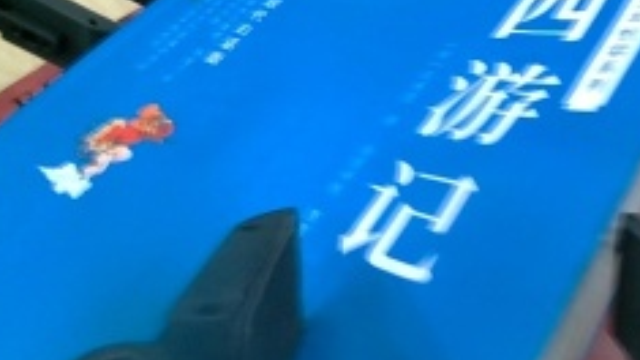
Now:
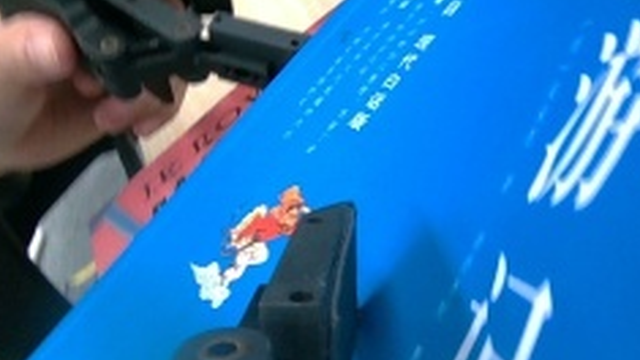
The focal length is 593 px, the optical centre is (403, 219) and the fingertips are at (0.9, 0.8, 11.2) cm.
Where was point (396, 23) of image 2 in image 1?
out of view
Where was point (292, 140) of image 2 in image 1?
[147, 71]
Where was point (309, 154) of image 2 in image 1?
[166, 81]
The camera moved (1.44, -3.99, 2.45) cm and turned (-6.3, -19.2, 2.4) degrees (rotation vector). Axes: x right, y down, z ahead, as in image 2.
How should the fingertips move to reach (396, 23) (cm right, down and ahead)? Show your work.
Same point in image 1: out of view, so can't triangulate
Depth ~ 17.0 cm
Right of the camera = (x - centre x) * depth / focal length = (396 - 403) * 17.0 / 593 = -0.2 cm
Down from the camera = (y - centre y) * depth / focal length = (23 - 219) * 17.0 / 593 = -5.6 cm
From the fingertips = (right, down, depth) - fingertips = (-0.2, -5.6, 17.0) - (0.9, 0.8, 11.2) = (-1.1, -6.4, 5.8) cm
Is that point where the fingertips would close? no
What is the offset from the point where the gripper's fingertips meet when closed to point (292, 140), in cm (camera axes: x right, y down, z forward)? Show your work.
Same point in image 1: (147, 71)
Lens distortion: small
With the camera's turn undone = (147, 71) rotated by (6.3, 19.2, -2.4) degrees = (349, 21)
Disparity in y = 21 - 140 = -119 px
Pixels from centre = 21 - 219 = -198 px
Depth = (focal length * move down - pixels from centre * move ahead) / disparity = (593 * (-3.99) - (-198) * 2.45) / (-119) = (-2366.07 - (-485.1)) / (-119) = -1880.97 / (-119) = 15.8 cm
Right of the camera = (x - centre x) * depth / focal length = (292 - 403) * 15.8 / 593 = -3.0 cm
Down from the camera = (y - centre y) * depth / focal length = (140 - 219) * 15.8 / 593 = -2.1 cm
From the fingertips = (right, down, depth) - fingertips = (-3.0, -2.1, 15.8) - (0.9, 0.8, 11.2) = (-3.9, -2.9, 4.6) cm
Is that point where the fingertips would close? no
